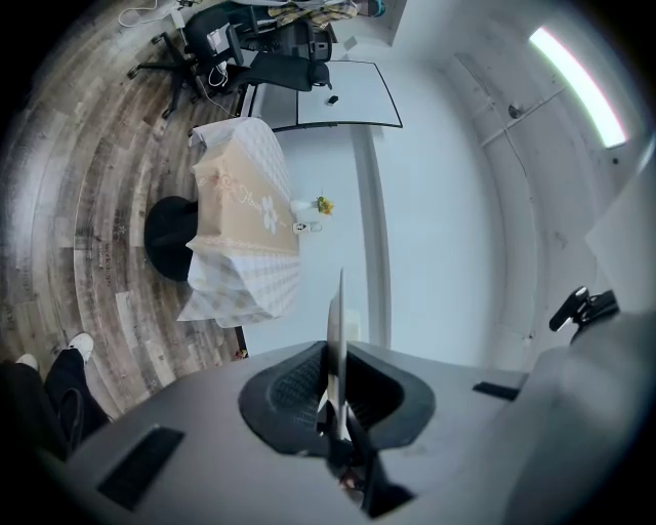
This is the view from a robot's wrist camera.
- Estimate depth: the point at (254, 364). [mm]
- around 70 mm
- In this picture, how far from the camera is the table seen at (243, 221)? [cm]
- around 40.3 cm
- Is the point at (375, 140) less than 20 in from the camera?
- no
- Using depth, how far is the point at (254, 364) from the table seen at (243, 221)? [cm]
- around 42.8 cm
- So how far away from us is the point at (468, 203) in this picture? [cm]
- around 111.5 cm
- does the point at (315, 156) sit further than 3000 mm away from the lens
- no
